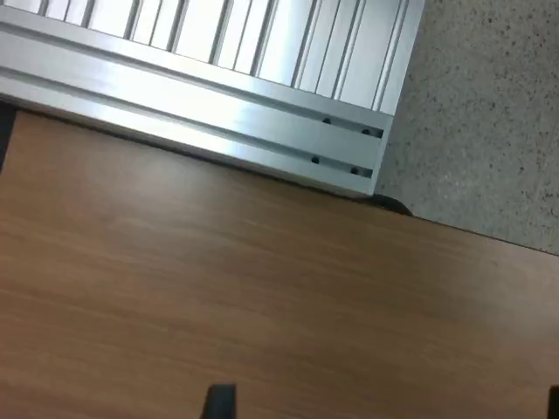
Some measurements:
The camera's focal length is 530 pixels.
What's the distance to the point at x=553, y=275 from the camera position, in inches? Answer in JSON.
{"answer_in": 17.8}

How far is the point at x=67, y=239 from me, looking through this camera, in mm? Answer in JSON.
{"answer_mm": 428}

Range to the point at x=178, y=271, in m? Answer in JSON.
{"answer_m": 0.433}

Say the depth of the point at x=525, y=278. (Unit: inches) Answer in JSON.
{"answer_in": 17.8}

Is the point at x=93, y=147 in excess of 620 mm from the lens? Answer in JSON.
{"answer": false}

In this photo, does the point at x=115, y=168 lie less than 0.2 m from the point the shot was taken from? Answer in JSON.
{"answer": false}

